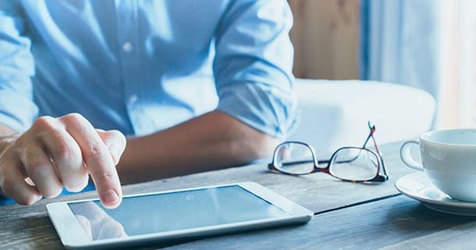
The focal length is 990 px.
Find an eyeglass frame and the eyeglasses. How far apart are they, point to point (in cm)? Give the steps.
Eyeglass frame: at (327, 169), depth ≈ 106.9 cm
Eyeglasses: at (336, 164), depth ≈ 111.2 cm
Offset in the image plane ≈ 1.5 cm
Depth offset = 111.2 - 106.9 = 4.3 cm
Distance = √(offset in the image plane² + depth offset²) = √(1.5² + 4.3²) = 4.6 cm
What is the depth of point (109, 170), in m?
0.911
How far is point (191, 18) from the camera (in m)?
1.330
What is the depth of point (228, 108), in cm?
126.1
